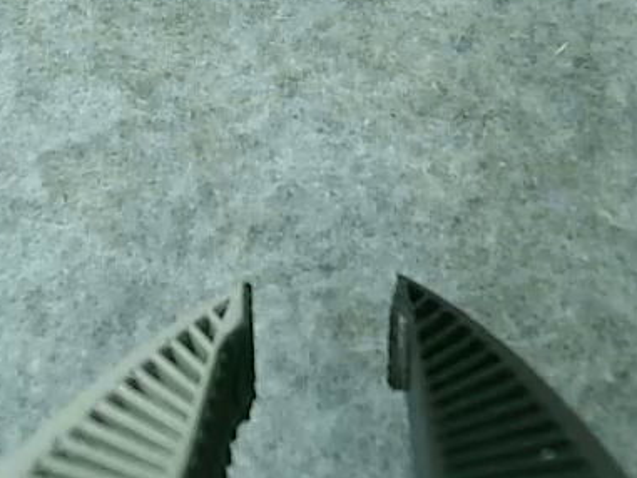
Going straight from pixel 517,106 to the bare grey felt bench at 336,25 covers 47 millimetres.
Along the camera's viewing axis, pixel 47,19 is 185 millimetres out.
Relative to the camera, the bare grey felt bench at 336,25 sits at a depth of 181 millimetres.
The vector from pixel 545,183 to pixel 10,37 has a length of 134 millimetres.
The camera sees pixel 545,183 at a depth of 175 millimetres.
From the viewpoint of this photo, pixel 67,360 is 175 millimetres away.
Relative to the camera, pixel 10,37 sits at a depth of 184 millimetres.
